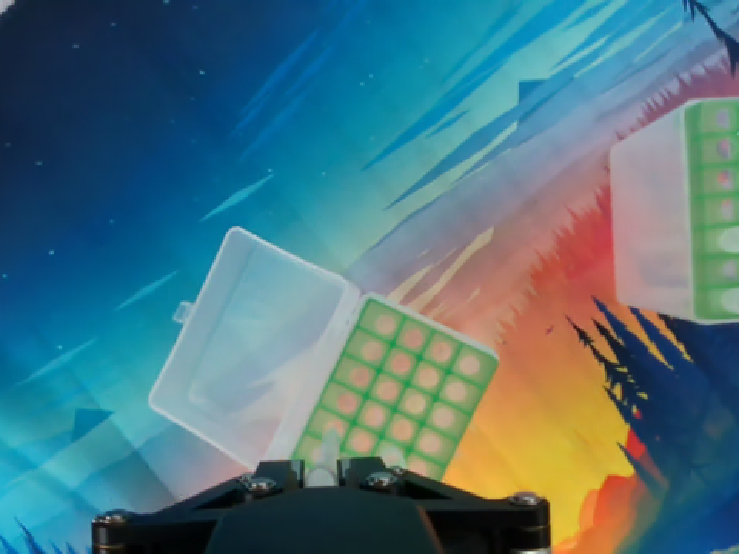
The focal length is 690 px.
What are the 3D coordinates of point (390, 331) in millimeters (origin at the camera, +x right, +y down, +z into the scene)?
(12, 32, 402)

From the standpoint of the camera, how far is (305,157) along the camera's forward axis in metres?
0.529

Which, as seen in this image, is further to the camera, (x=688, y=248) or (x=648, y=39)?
(x=648, y=39)

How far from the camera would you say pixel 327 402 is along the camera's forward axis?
0.400 metres

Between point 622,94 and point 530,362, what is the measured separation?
0.212 m

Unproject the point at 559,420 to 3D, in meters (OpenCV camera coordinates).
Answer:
(0.145, 0.110, 0.541)

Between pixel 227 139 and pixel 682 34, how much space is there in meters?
0.349

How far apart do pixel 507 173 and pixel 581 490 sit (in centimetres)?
24.9

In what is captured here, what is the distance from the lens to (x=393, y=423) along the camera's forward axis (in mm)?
402

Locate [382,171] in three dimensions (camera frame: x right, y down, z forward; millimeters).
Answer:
(10, -80, 532)

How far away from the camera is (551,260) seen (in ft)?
1.764

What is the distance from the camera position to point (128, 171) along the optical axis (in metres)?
0.525

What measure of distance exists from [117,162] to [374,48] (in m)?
0.214

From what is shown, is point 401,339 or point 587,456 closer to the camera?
point 401,339

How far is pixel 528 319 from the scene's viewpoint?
1.766ft

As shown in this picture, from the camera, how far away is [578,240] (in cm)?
53.8

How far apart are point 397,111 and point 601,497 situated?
1.095ft

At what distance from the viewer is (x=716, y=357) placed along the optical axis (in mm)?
544

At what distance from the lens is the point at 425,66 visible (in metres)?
0.531

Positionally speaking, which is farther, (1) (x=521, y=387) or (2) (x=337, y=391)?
(1) (x=521, y=387)

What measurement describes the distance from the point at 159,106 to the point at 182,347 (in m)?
0.184
